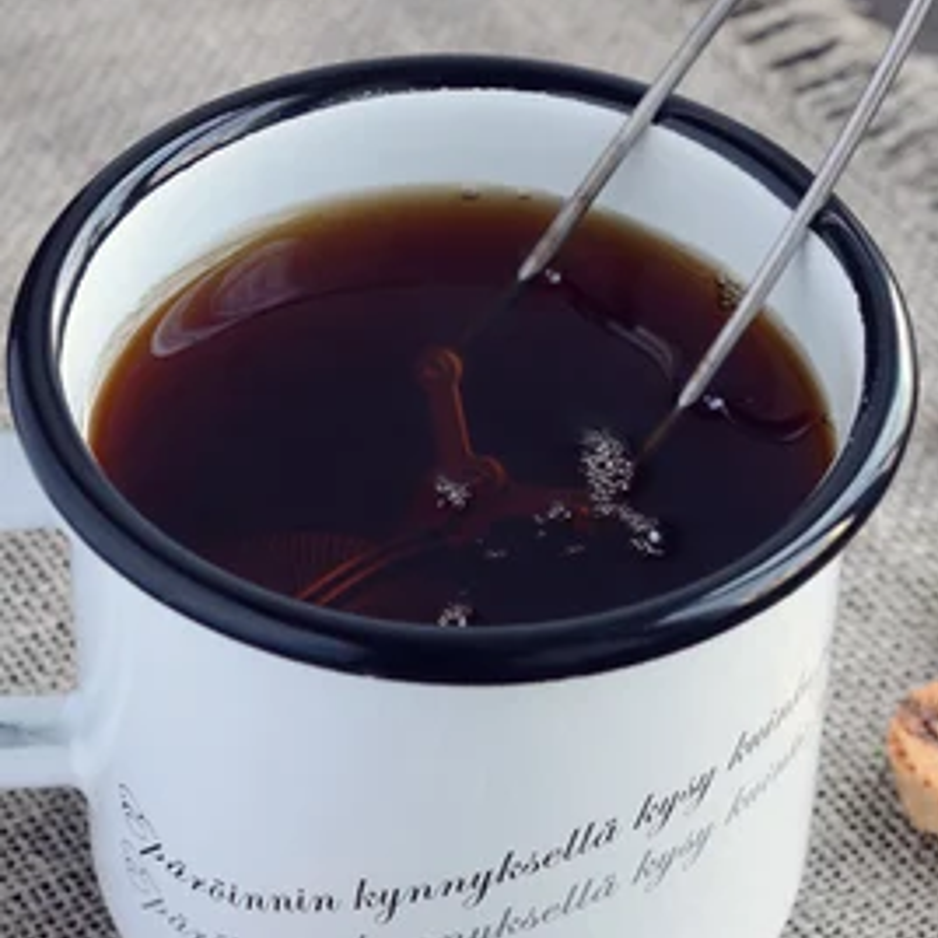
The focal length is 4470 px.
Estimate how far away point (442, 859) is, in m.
0.410
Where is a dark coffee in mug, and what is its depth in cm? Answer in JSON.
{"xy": [456, 414], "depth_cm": 42.9}
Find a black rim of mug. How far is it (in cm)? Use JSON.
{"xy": [400, 638], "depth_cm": 38.6}
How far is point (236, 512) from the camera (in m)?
0.416
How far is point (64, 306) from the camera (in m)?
0.411
